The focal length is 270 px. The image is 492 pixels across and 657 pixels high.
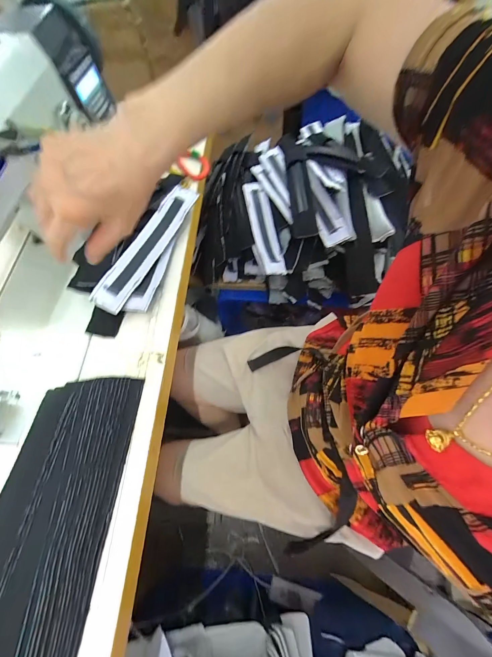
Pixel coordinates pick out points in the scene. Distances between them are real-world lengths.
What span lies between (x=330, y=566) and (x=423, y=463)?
3.190 feet

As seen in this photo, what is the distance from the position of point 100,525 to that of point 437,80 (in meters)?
0.498

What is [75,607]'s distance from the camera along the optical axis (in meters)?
0.266

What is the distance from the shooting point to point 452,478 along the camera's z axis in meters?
0.182

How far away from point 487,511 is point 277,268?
46.8 cm

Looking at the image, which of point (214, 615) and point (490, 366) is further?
point (214, 615)

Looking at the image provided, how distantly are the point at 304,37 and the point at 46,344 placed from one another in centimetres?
48.1

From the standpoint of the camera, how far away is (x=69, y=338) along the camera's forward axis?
0.402 metres

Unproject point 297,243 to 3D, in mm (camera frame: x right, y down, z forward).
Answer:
(105, -175, 552)

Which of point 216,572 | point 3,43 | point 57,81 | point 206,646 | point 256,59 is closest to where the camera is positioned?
point 256,59

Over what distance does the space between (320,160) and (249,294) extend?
1.156 feet

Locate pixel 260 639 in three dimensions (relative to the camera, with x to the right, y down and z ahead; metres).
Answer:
(0.023, 0.492, 0.424)

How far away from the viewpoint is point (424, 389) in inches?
7.43

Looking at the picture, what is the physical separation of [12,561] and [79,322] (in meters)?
0.288

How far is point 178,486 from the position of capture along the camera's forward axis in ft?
1.731

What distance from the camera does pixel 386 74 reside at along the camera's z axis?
10.49 inches

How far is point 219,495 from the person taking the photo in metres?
0.467

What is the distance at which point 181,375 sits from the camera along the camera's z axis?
0.582 meters

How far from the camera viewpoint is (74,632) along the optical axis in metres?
0.259

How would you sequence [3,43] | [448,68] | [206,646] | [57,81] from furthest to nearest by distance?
[206,646], [57,81], [3,43], [448,68]

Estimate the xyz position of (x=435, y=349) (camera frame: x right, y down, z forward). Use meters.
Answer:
(0.138, 0.015, 0.195)

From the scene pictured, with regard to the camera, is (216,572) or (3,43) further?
(216,572)
